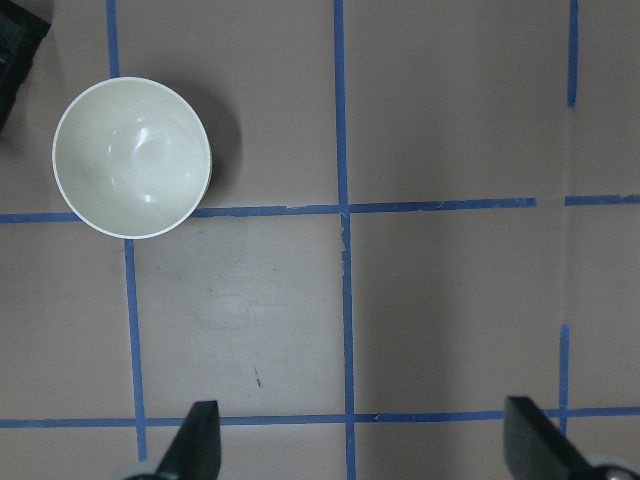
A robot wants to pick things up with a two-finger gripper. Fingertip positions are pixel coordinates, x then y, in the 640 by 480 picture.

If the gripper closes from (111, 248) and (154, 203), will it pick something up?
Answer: No

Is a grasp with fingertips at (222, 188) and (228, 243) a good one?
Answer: No

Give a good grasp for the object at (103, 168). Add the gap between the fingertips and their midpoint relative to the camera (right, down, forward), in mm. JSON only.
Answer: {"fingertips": [[141, 195], [144, 250]], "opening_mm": 56, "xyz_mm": [-184, -19, 476]}

